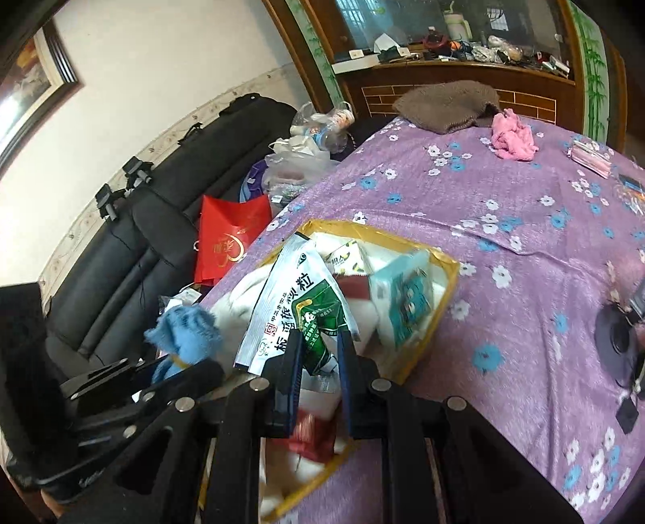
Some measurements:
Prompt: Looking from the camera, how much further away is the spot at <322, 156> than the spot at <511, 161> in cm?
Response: 69.9 centimeters.

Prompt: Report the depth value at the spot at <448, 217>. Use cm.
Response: 26.1 centimeters.

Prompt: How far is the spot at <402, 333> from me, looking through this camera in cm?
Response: 15.6 centimeters.

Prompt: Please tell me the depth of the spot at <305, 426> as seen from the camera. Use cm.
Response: 13.6 centimeters.

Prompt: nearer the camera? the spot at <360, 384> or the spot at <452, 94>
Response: The spot at <360, 384>.

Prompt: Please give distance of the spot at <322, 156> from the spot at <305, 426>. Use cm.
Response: 102.6 centimeters.

